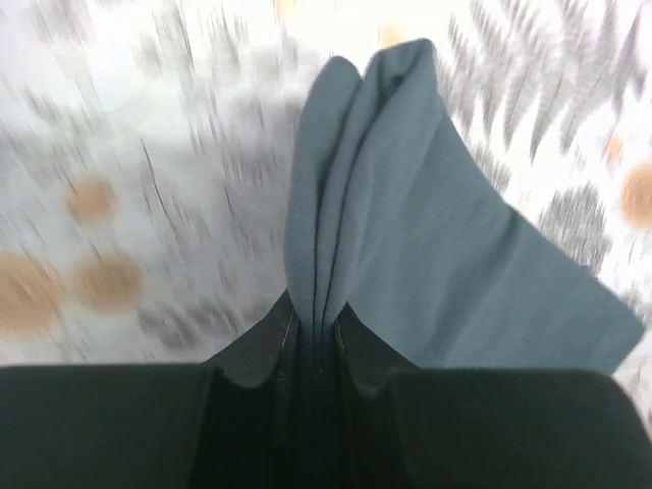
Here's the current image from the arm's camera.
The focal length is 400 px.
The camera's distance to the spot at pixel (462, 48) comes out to 0.208 metres.
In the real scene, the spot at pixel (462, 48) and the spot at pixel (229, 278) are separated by 0.169 metres, point to point.
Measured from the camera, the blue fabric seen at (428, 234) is 0.202 metres away.
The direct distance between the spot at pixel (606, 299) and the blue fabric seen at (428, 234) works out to 0.135 metres.
